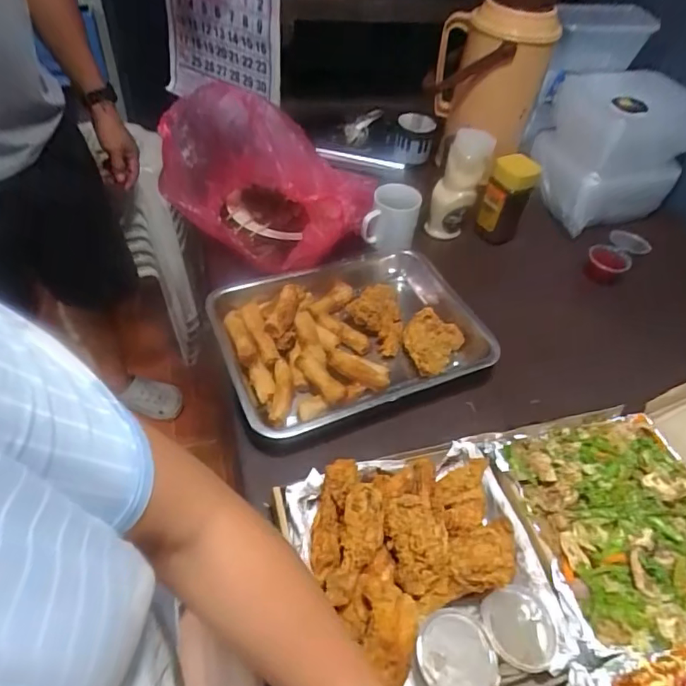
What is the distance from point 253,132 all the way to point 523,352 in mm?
811

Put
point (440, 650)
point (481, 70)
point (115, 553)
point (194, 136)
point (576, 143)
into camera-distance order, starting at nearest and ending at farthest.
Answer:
1. point (115, 553)
2. point (440, 650)
3. point (194, 136)
4. point (481, 70)
5. point (576, 143)

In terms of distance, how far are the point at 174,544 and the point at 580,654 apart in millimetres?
392

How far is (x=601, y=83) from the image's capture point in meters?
0.943

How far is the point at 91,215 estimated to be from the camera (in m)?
1.158

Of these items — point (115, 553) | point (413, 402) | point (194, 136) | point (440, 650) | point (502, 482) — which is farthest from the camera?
point (413, 402)

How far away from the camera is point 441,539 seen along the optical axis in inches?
18.65

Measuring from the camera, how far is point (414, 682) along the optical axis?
0.454 meters

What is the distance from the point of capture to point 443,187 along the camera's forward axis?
2.787 feet

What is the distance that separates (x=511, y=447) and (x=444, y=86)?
0.661m

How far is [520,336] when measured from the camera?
121.7cm

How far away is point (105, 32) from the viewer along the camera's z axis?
148.4 centimetres

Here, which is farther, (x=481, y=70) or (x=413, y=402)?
(x=413, y=402)

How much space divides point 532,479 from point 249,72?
3.049 feet

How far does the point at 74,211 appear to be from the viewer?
116.0cm

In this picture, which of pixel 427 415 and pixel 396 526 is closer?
pixel 396 526

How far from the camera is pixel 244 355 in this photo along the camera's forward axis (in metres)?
0.644

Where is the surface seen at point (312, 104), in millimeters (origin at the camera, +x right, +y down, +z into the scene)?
(-93, -728, 1533)

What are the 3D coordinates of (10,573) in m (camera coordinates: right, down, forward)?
(-0.118, 0.082, 0.178)

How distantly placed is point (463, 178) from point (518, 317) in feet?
1.513

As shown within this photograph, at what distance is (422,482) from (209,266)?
1015 millimetres

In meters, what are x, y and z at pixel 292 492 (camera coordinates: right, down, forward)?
(-0.052, 0.153, 0.515)

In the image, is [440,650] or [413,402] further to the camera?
[413,402]
